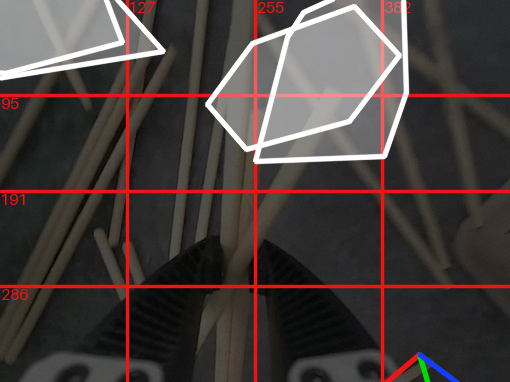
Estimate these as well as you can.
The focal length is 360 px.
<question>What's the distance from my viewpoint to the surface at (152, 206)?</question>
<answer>Somewhere near 20.1 cm.</answer>
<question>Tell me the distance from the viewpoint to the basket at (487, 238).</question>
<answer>19.8 cm.</answer>
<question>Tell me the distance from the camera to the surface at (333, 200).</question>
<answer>20.5 cm or so.</answer>
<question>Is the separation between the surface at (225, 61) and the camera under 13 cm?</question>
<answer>no</answer>
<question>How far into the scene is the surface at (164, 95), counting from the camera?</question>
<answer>Roughly 19.4 cm from the viewpoint.</answer>
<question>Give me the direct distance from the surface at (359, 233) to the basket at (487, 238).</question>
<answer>About 6.8 cm, straight-line.</answer>
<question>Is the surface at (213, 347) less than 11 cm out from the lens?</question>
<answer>no</answer>
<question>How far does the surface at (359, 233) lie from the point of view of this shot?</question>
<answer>Looks like 20.8 cm.</answer>
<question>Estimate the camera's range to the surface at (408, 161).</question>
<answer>Around 20.4 cm.</answer>
